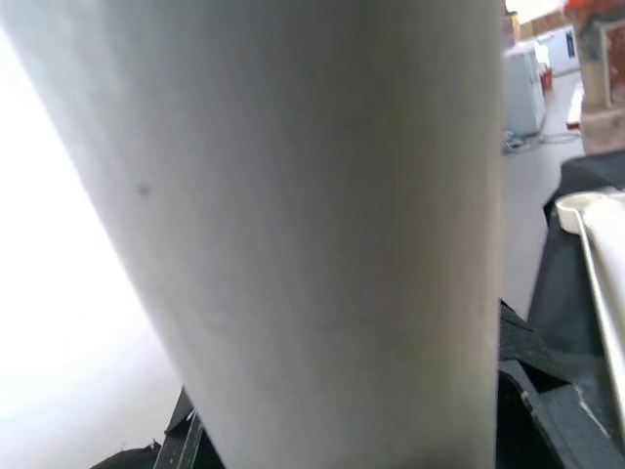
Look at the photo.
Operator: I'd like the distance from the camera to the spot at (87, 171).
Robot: Roughly 54 mm
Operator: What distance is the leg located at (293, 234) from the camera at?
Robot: Roughly 48 mm
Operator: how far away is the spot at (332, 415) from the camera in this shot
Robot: Roughly 60 mm
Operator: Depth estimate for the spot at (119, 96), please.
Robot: Roughly 45 mm
